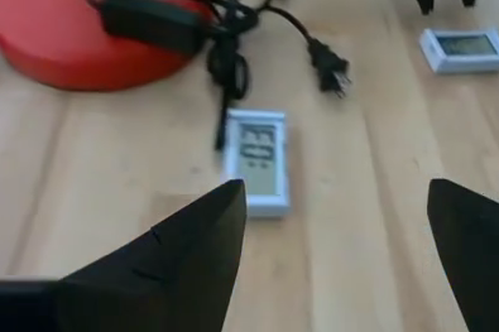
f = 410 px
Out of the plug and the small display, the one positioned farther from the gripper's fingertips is the small display.
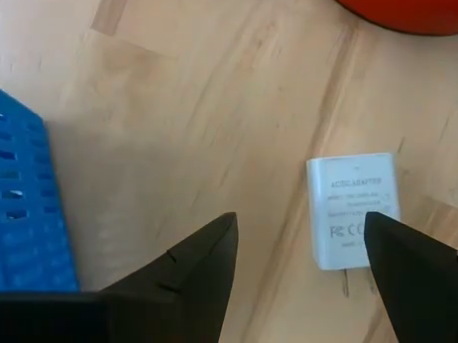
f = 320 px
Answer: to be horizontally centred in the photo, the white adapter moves left.
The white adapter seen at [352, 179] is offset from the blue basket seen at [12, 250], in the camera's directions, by 12.0 cm right, 2.2 cm up and 3.1 cm forward.
